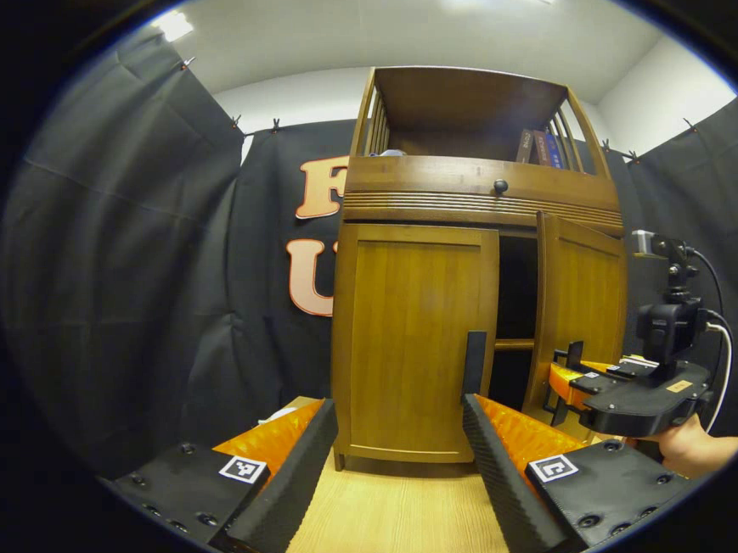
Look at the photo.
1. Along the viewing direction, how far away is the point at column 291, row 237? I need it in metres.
1.033
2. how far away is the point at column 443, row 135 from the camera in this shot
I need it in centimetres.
84.9
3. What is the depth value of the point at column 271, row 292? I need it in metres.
1.056
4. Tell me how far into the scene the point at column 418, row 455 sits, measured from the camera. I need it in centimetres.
42.8
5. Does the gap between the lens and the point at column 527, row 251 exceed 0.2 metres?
yes
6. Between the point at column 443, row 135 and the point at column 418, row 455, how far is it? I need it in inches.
43.5
